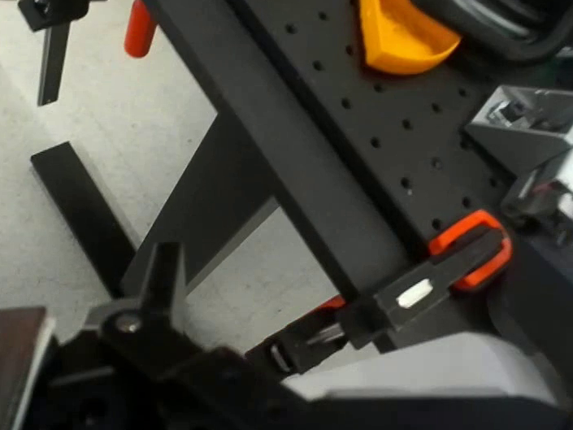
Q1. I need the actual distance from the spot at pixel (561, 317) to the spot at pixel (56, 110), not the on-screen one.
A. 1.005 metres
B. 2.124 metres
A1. A.

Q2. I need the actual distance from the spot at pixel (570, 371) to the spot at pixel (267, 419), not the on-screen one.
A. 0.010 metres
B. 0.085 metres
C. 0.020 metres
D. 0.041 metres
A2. B.

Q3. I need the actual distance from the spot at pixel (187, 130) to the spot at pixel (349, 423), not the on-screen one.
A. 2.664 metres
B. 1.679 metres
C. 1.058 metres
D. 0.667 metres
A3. C.

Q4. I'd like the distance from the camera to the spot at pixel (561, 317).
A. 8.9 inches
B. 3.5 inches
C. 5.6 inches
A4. C.

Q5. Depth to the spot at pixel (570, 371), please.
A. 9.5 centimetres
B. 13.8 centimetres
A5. B.

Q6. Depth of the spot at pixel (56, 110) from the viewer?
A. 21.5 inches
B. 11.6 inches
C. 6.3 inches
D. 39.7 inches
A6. D.

